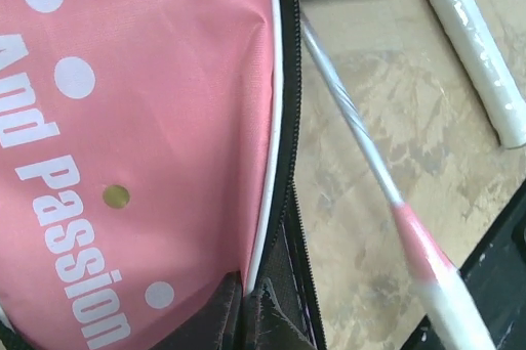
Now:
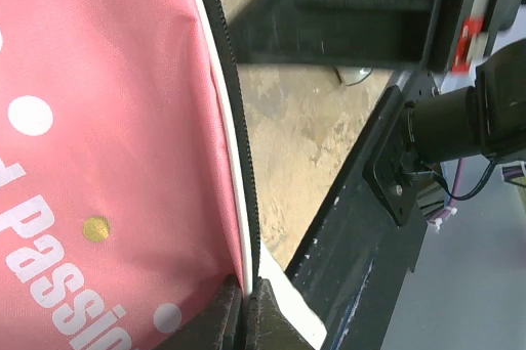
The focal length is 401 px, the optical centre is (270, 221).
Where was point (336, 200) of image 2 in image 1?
[482, 256]
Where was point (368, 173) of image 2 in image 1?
[518, 235]
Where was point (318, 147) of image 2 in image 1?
[470, 205]
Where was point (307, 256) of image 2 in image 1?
hidden
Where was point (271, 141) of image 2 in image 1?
[429, 194]
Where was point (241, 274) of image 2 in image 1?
moved
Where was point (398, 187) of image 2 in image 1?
out of view
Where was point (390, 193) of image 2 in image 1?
out of view
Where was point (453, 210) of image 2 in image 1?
out of view
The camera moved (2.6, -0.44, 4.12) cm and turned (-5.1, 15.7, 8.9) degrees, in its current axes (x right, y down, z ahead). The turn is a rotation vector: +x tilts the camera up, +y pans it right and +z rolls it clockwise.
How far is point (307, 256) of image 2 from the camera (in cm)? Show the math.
Match in image 1: hidden, so can't triangulate
Estimated depth: about 26.8 cm
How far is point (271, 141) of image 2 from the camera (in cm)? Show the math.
Match in image 1: (429, 194)
Lens distortion: small
Without the rotation = (429, 194) rotated by (5.1, -15.7, -8.9) degrees = (305, 146)
Parallax in x = 305 - 271 = 34 px
Pixels from centre = 305 - 270 = 35 px
Depth = (focal length * move right - pixels from centre * move ahead) / parallax = (401 * 2.6 - 35 * 4.12) / 34 = (1042.6 - 144.2) / 34 = 898.4 / 34 = 26.4 cm
